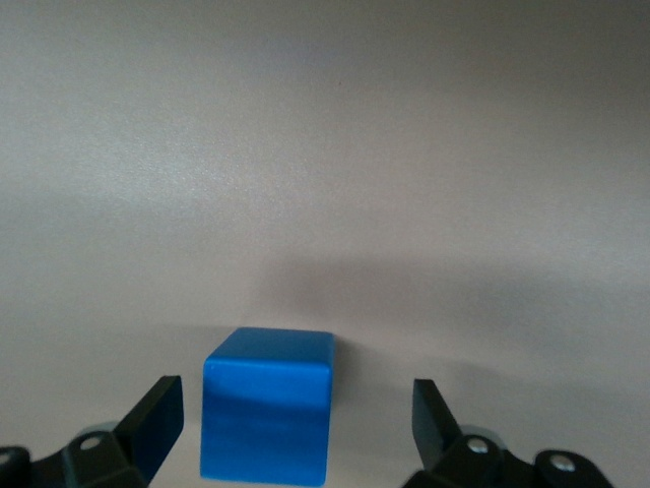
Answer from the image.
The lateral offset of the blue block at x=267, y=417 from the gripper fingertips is 0.5 in to the left.
